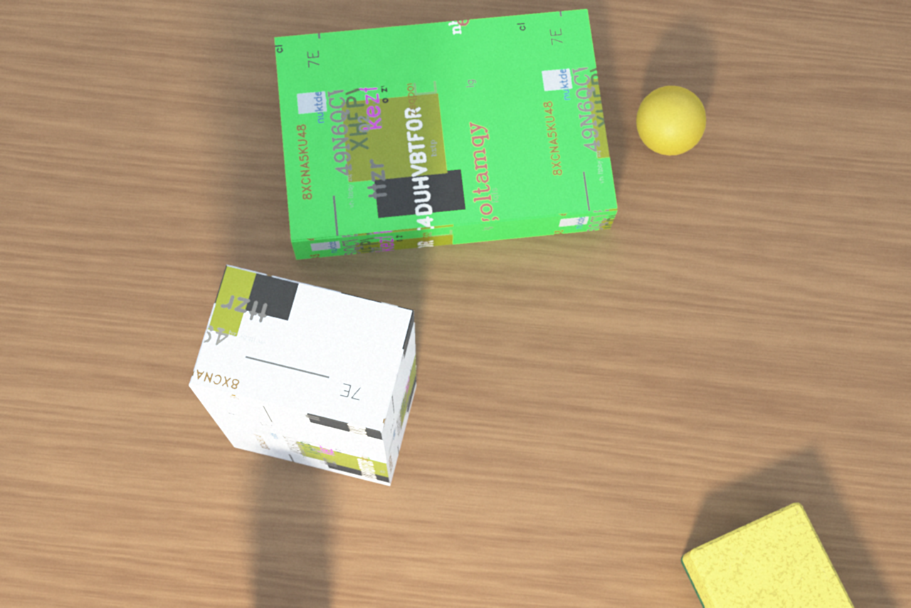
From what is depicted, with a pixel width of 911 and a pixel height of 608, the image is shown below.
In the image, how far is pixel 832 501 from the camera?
82.3 centimetres

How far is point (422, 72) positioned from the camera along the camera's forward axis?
85.7 cm

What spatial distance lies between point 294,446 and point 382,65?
0.809ft

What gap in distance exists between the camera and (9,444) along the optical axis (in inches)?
32.39

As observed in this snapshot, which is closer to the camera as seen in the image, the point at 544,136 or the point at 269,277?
the point at 269,277

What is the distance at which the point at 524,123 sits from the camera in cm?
84.9

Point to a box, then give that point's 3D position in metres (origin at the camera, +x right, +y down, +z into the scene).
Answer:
[308, 374], at (-0.070, 0.034, 0.669)

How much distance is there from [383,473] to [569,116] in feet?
0.81

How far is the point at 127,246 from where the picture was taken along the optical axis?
0.86m

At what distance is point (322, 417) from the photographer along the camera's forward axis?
0.66m

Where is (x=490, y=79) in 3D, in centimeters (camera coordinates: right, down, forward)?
(2.2, -13.8, 85.7)

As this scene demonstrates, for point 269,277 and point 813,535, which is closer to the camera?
point 269,277

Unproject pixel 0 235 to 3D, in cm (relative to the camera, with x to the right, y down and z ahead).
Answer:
(-28.0, -4.2, 85.9)

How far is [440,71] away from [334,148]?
0.08m

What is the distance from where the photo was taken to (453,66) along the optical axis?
858 mm

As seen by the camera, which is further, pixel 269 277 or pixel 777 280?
pixel 777 280

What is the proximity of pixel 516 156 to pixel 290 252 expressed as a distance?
151 mm

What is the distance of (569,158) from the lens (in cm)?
84.3
